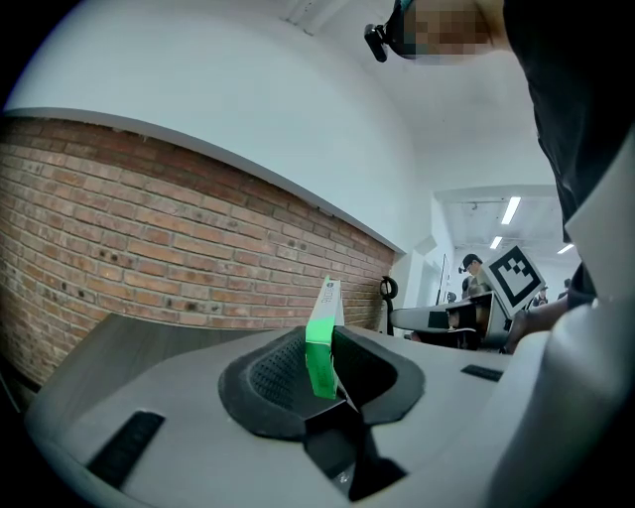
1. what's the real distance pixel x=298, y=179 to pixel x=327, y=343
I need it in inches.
24.2
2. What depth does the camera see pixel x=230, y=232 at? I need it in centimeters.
55.5
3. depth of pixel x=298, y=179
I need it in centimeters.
57.8
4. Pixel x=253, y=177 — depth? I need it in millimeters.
587
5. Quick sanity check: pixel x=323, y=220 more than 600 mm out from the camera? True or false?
True
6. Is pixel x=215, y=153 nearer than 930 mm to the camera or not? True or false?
True
